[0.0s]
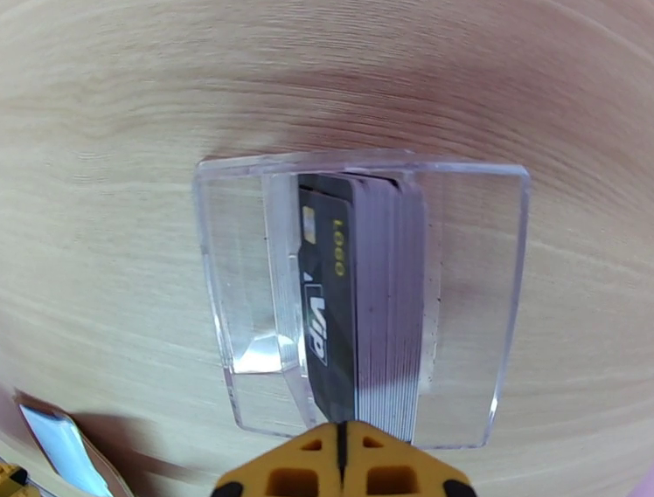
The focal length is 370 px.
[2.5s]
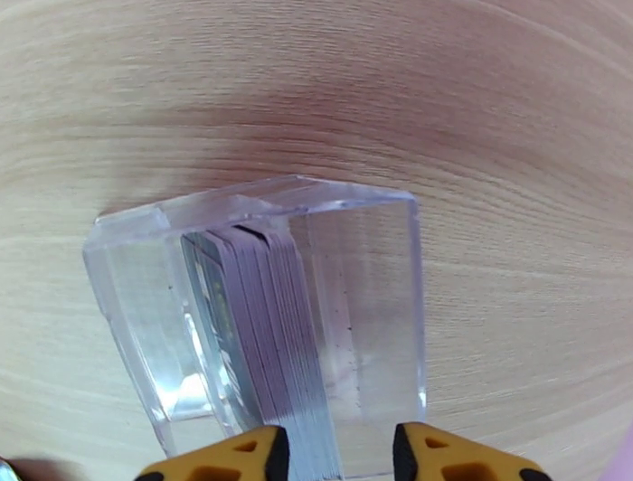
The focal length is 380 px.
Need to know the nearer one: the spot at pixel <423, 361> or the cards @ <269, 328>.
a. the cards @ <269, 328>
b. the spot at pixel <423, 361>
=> a. the cards @ <269, 328>
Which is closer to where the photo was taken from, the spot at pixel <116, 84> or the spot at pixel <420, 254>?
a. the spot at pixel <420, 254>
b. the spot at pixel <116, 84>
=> b. the spot at pixel <116, 84>
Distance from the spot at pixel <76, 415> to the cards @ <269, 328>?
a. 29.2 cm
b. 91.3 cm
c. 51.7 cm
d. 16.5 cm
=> d. 16.5 cm
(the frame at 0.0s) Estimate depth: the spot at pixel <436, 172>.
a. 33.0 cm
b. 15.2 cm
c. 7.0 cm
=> b. 15.2 cm
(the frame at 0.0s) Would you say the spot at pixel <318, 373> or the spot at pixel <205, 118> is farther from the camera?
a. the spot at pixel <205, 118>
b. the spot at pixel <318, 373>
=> a. the spot at pixel <205, 118>
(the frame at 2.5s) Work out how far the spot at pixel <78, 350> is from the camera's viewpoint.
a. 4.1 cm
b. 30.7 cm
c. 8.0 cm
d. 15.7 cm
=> d. 15.7 cm
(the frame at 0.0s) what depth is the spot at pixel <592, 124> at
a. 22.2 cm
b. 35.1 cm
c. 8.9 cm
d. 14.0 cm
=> d. 14.0 cm
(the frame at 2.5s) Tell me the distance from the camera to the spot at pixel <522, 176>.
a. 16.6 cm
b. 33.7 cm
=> a. 16.6 cm
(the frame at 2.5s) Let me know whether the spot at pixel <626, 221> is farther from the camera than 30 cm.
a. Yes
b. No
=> b. No
